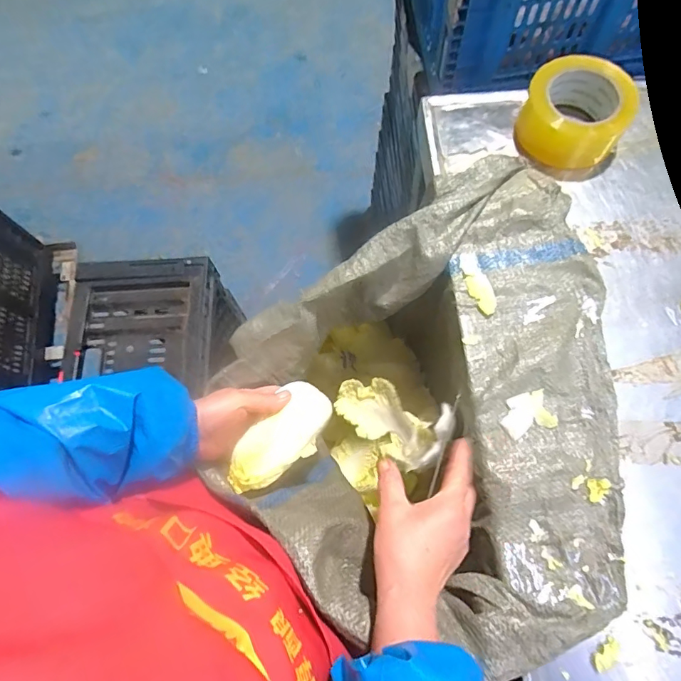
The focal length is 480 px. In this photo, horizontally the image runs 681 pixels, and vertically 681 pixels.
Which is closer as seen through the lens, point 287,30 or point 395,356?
point 395,356

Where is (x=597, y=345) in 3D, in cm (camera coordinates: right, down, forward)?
(26.1, 0.5, 48.7)

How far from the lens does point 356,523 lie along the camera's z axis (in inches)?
17.37

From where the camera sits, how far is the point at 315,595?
383mm

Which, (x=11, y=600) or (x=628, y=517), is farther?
(x=628, y=517)

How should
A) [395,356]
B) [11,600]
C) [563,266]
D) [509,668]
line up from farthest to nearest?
[395,356] > [563,266] > [509,668] > [11,600]

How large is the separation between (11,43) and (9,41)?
0.043ft

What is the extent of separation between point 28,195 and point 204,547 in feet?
5.012

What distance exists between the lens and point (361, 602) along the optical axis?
39.8 cm

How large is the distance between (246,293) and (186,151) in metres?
0.469

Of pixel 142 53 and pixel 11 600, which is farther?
pixel 142 53

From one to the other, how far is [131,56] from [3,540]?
1.775 meters

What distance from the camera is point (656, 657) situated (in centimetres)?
40.2

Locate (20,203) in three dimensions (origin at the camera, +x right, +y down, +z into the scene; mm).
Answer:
(-967, -414, 1447)

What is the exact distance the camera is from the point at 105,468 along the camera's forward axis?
1.264 feet

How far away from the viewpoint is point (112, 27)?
1.571m

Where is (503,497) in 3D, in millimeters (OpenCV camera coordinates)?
(150, 145, 442)

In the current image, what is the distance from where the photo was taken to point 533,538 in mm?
437

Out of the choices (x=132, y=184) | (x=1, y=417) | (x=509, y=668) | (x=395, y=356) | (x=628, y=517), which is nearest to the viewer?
(x=1, y=417)

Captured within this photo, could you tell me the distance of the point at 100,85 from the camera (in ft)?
5.105

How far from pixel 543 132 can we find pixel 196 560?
55.4 centimetres

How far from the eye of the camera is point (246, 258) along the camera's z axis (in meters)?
1.455

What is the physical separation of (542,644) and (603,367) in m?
0.258
